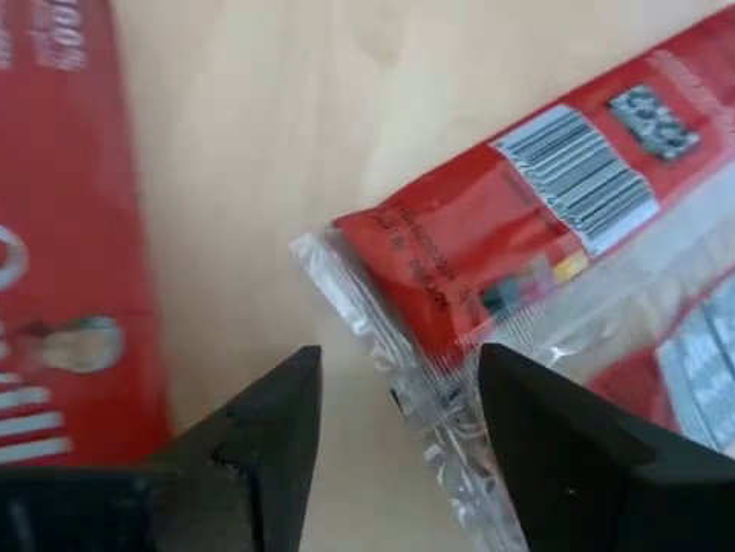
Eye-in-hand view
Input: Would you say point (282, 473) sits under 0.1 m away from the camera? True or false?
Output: true
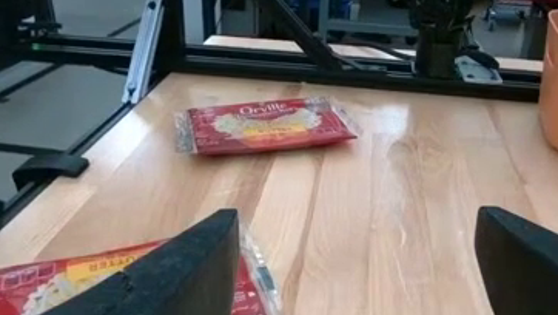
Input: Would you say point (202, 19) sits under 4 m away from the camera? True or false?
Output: true
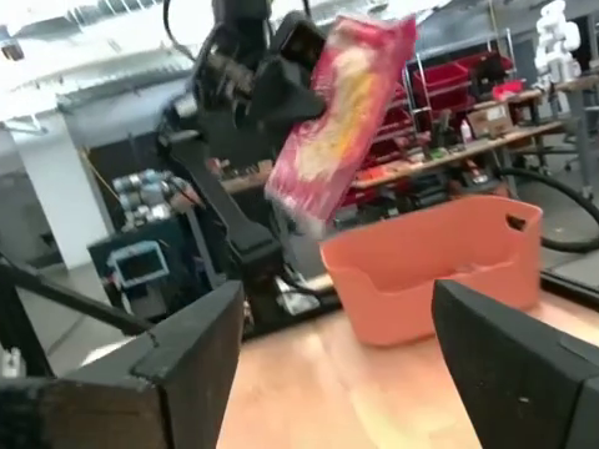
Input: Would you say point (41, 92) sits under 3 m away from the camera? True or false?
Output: false
